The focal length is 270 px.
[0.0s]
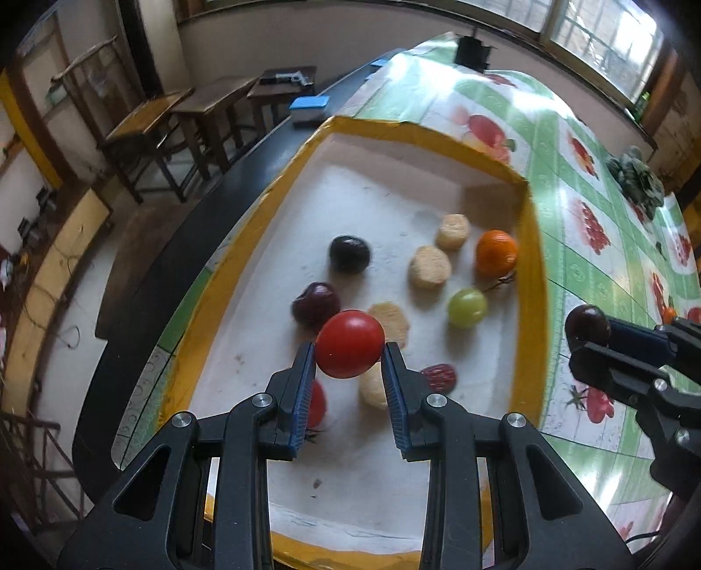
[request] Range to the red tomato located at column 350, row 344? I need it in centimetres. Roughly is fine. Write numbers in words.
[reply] eleven centimetres
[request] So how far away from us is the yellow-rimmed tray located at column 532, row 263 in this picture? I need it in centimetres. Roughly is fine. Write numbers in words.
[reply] sixteen centimetres
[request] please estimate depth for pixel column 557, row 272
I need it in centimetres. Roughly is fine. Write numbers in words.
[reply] twenty-one centimetres
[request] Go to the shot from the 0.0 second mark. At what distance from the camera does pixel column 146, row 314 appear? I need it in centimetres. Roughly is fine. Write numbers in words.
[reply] seventeen centimetres
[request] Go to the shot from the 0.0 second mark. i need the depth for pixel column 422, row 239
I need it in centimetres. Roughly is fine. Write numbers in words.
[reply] twenty centimetres
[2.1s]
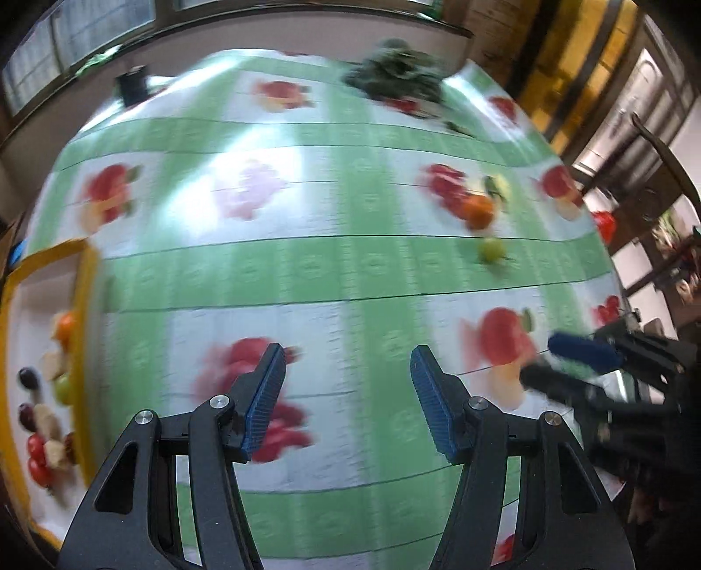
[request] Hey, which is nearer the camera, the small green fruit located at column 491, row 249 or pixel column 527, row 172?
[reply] the small green fruit located at column 491, row 249
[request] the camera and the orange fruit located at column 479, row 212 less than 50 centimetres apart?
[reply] yes
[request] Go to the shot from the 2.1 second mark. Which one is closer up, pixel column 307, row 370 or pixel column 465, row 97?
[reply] pixel column 307, row 370
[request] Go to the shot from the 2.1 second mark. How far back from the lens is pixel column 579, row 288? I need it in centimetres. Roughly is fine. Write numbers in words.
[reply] twenty-four centimetres
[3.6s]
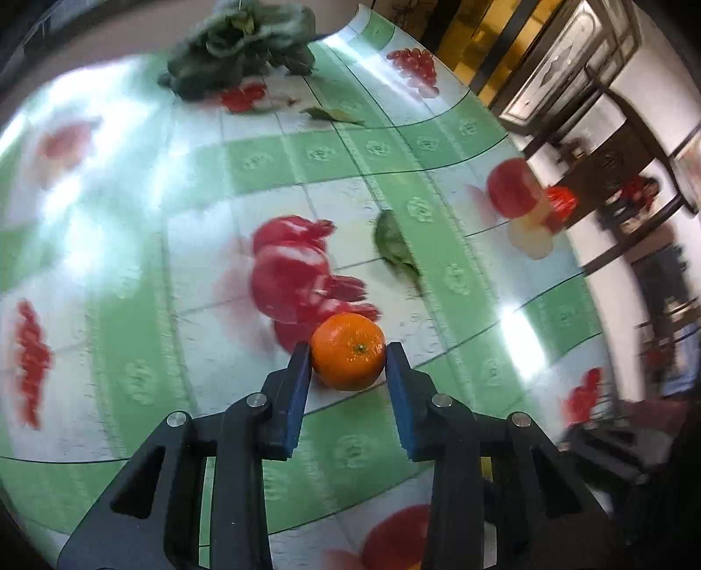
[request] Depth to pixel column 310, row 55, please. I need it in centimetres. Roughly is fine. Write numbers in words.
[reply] twenty-two centimetres
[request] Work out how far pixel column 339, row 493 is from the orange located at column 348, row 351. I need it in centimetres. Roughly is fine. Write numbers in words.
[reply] eight centimetres
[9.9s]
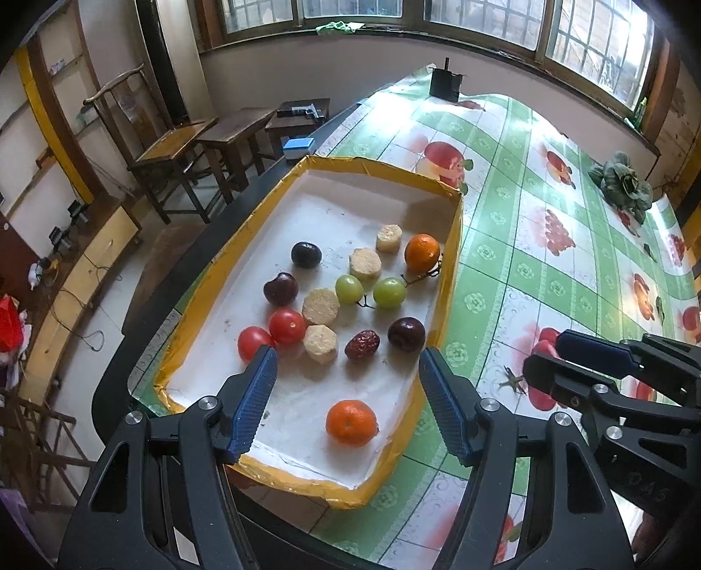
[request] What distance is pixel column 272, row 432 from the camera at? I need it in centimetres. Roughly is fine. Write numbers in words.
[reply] nineteen centimetres
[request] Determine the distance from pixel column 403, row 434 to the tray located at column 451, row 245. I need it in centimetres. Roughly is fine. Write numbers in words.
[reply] seventeen centimetres
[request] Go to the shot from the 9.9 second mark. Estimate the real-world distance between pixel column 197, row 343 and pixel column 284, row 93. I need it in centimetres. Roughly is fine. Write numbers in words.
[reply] one hundred fifty-seven centimetres
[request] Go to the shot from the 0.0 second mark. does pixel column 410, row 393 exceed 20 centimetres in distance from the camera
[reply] no
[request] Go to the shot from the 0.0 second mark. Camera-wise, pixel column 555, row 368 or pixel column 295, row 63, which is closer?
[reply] pixel column 555, row 368
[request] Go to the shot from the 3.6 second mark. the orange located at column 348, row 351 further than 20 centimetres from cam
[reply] no
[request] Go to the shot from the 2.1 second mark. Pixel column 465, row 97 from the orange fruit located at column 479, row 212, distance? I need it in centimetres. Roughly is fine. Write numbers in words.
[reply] thirty-six centimetres
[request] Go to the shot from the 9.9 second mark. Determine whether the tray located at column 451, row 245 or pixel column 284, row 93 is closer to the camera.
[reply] the tray located at column 451, row 245
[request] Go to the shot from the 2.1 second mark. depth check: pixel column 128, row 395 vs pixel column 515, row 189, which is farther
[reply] pixel column 515, row 189
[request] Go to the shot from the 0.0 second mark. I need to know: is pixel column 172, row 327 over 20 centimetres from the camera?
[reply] no
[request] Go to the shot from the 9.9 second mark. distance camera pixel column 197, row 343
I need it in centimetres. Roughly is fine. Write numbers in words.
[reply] twenty-one centimetres
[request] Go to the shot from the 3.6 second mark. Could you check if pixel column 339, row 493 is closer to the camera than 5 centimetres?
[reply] no
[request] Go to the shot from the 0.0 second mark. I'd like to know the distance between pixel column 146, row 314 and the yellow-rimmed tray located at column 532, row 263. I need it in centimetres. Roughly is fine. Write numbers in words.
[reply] twenty-nine centimetres
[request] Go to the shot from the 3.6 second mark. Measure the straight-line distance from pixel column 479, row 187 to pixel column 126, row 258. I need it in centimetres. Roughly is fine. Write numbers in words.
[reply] twenty-seven centimetres
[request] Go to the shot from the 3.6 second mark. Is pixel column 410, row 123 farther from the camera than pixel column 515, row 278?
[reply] yes
